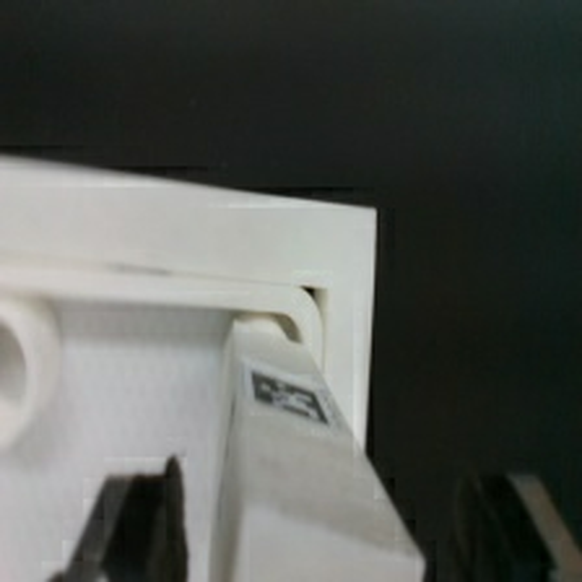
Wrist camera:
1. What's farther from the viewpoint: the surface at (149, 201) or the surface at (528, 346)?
the surface at (528, 346)
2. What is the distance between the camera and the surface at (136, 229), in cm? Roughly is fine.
16 centimetres
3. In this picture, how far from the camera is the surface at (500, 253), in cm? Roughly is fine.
22 centimetres
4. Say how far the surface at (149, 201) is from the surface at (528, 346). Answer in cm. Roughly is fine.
20 centimetres
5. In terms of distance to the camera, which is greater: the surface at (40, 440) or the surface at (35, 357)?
the surface at (40, 440)
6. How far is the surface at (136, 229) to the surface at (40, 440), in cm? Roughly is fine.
7 centimetres
